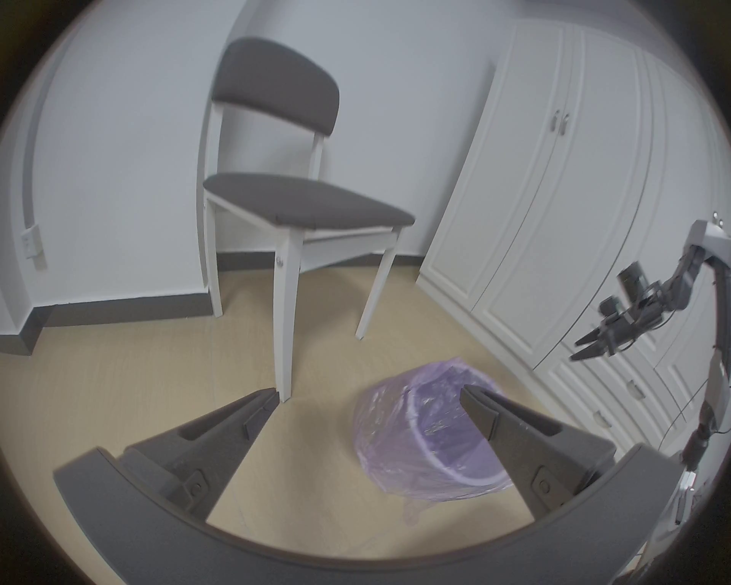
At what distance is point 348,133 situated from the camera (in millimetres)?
683

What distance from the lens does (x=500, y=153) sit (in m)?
0.665

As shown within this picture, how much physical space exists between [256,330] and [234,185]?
0.451 metres

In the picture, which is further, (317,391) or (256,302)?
(256,302)

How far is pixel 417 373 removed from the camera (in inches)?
12.15

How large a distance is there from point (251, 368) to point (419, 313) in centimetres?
74.9

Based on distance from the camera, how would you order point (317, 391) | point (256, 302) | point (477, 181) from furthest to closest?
point (477, 181), point (256, 302), point (317, 391)

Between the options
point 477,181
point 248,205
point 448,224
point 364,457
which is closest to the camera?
point 248,205

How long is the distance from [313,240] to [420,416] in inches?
15.19

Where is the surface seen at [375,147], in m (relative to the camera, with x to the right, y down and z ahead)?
(0.051, -0.668, 0.779)

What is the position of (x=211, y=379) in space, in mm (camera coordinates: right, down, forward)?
(-387, 216, 395)

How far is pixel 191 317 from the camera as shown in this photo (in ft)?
1.672

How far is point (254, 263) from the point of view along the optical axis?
31.96 inches

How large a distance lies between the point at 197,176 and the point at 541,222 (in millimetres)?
1135

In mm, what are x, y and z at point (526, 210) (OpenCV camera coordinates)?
(667, -342, 636)

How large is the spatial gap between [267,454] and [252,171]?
2.855ft

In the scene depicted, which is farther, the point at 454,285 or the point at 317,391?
the point at 454,285

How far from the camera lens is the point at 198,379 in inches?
14.89

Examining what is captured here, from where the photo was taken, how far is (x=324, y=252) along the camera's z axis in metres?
0.285

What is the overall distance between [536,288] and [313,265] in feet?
2.798

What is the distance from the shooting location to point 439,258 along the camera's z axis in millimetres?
1035

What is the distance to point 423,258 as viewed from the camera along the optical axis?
1.441m

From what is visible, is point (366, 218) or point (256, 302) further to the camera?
point (256, 302)
